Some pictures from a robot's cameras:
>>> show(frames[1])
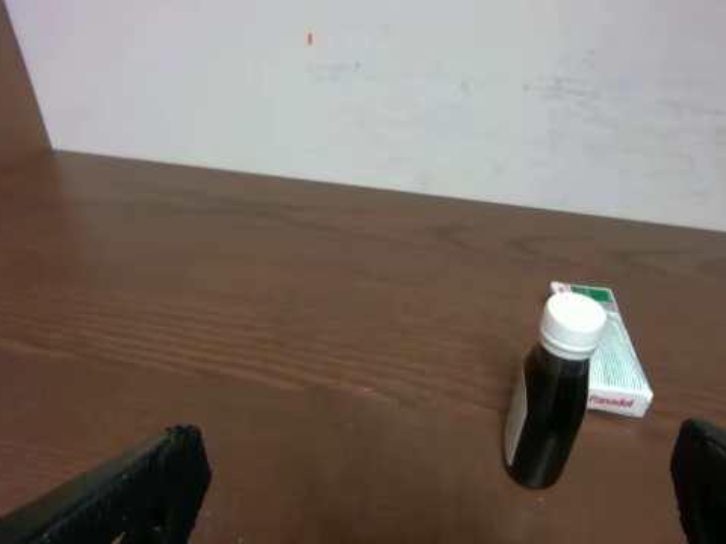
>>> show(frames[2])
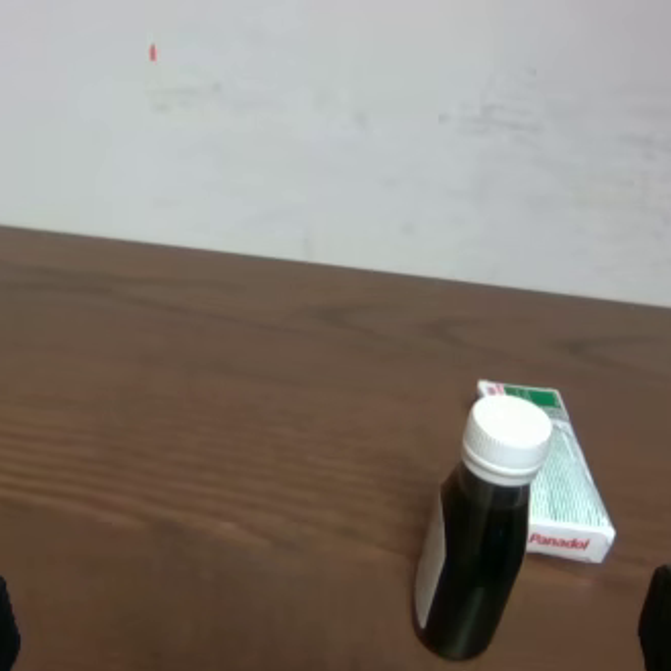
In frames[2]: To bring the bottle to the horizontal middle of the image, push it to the left.
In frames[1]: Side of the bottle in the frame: right.
